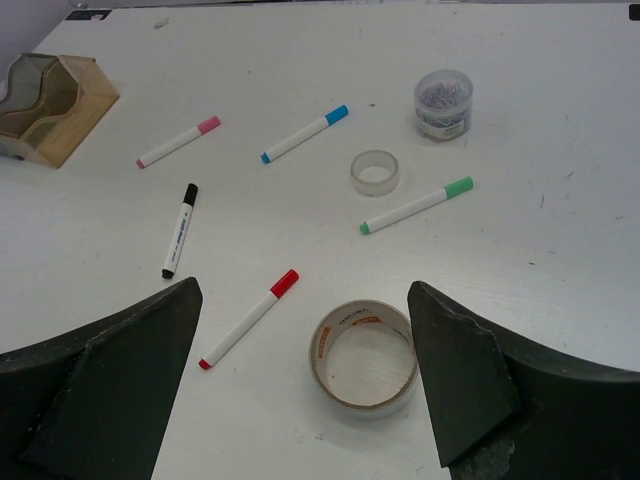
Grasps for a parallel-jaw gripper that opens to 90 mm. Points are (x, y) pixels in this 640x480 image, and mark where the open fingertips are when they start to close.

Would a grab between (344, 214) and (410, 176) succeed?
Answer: No

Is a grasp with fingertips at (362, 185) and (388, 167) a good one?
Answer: No

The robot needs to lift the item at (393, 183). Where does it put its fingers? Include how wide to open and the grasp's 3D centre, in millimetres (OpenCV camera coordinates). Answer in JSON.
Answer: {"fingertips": [[343, 180], [408, 170]], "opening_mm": 72, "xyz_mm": [60, -77, 426]}

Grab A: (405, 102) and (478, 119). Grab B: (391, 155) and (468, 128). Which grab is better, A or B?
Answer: A

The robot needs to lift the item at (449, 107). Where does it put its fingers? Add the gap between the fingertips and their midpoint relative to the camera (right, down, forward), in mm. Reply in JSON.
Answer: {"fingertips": [[404, 108], [481, 107]], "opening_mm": 80, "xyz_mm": [133, -151, 426]}

